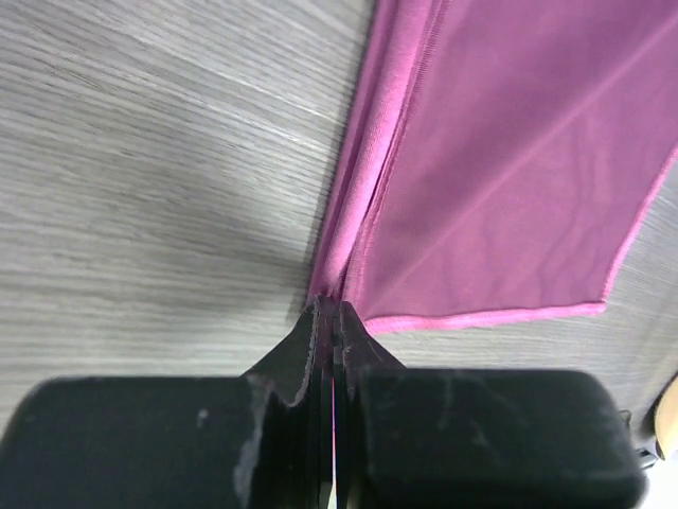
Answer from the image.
How far away does the surface at (373, 225) sit from the point where this was shot? Roughly is fine. Spell it out.
Sixteen centimetres.
When you look at this picture and think about how far things are from the camera, which would you say is nearer, the surface at (217, 193) or the surface at (502, 20)?
The surface at (217, 193).
Checking: how far is the surface at (137, 290) from my camera right now? Roughly is fine. Spell it out.
Thirteen centimetres.
the depth at the surface at (210, 25)? Roughly is fine. Spell it out.
Eleven centimetres.
